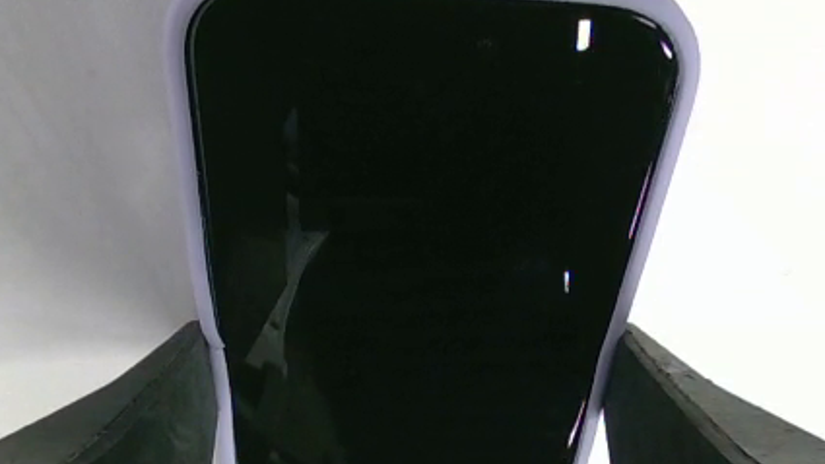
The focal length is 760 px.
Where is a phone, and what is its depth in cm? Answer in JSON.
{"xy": [429, 140], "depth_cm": 11.0}
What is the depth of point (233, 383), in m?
0.140
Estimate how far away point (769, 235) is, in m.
0.151
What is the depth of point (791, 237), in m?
0.152
